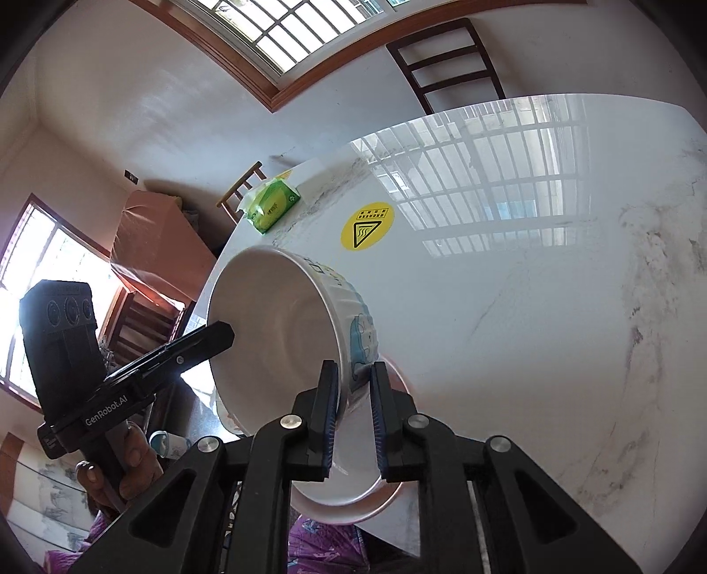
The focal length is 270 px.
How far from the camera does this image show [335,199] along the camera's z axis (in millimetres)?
516

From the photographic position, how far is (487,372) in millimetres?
214

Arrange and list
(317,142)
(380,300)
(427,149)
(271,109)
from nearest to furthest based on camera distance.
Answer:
1. (380,300)
2. (427,149)
3. (271,109)
4. (317,142)

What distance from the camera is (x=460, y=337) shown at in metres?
0.247

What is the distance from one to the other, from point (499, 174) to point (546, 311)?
0.685ft

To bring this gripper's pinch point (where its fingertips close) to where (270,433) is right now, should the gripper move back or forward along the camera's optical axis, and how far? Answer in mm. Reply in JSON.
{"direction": "back", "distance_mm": 56}

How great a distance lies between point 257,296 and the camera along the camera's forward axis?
0.169 m

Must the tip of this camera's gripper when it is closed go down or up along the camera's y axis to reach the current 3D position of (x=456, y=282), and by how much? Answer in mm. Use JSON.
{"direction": "up", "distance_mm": 55}

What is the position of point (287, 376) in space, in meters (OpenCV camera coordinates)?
(-0.044, 0.052, 0.177)

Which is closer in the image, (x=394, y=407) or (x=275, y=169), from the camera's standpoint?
(x=394, y=407)

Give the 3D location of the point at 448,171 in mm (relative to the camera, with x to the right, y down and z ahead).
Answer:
(147, -198, 365)

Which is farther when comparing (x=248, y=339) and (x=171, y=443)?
(x=171, y=443)

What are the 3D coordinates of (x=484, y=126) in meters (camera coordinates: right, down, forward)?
(0.233, -0.307, 0.364)

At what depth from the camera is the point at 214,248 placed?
2.495 meters

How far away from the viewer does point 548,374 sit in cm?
17.9

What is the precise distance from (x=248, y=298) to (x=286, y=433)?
0.114 m

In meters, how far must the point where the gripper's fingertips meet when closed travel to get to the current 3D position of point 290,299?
0.071

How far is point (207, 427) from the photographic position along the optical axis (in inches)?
62.52

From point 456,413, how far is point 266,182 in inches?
24.95

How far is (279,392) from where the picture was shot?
0.174 m

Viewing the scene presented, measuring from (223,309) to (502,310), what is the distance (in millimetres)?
236

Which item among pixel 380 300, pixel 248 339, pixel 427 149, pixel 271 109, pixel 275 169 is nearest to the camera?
pixel 248 339

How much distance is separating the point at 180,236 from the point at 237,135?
114.4cm

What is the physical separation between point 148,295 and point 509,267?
111.76 inches

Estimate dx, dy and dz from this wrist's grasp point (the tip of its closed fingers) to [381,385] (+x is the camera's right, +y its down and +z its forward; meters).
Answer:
(0.009, -0.005, -0.033)

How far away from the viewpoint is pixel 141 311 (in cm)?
223.5

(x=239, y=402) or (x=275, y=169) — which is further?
(x=275, y=169)
